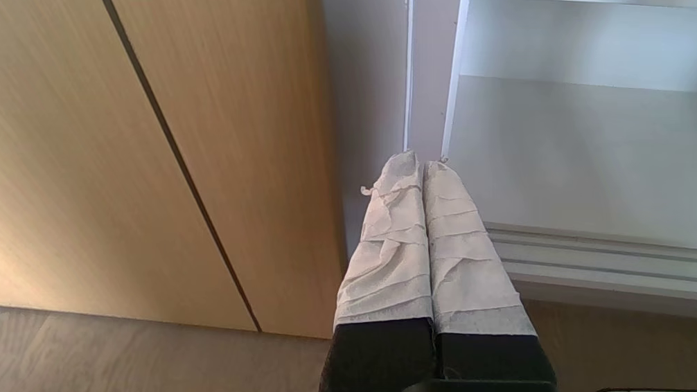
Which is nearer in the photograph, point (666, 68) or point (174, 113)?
point (174, 113)

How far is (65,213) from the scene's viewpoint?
1.903 feet

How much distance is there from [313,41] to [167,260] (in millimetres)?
414

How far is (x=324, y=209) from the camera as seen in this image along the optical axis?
1.661 feet

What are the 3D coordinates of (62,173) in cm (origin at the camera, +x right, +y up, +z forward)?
(-31.8, 2.5, 51.9)

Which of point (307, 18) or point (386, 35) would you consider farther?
point (386, 35)

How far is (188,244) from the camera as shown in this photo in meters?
0.595

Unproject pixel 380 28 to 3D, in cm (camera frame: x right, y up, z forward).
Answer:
(3.2, 16.8, 45.0)

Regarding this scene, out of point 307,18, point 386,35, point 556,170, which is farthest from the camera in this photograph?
point 556,170

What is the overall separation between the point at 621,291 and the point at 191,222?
71.8 centimetres

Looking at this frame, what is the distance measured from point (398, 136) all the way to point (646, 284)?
53.1 cm

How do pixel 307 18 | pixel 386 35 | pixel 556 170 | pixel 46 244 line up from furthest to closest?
pixel 556 170, pixel 46 244, pixel 386 35, pixel 307 18

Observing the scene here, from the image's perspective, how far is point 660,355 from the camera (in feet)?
2.337

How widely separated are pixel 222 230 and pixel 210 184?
8.6 centimetres

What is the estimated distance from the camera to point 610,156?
93.0cm

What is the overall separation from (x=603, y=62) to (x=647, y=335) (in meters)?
0.633

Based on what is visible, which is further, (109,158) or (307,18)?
(109,158)

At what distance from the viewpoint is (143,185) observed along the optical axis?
51.7 centimetres

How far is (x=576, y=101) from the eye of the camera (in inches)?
40.30

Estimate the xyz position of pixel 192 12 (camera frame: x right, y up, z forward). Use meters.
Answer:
(-0.118, 0.139, 0.346)

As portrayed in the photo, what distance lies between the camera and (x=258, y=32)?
351 mm

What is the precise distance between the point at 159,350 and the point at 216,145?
0.489 metres

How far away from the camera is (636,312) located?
761 millimetres
